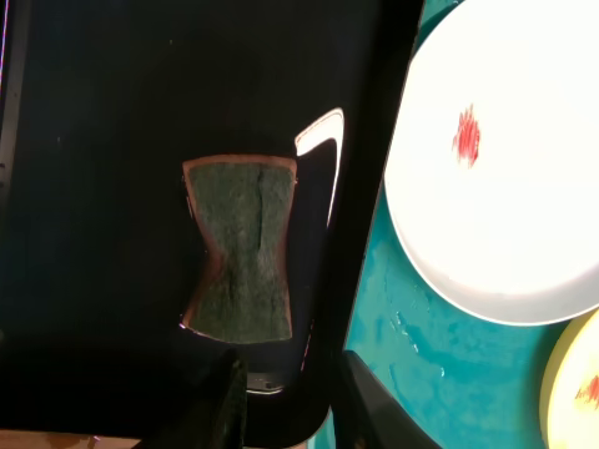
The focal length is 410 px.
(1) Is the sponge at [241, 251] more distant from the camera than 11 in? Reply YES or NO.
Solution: NO.
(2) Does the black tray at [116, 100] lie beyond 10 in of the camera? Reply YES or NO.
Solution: NO.
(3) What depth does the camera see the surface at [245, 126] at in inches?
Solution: 8.2
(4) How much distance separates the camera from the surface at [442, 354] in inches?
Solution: 9.9
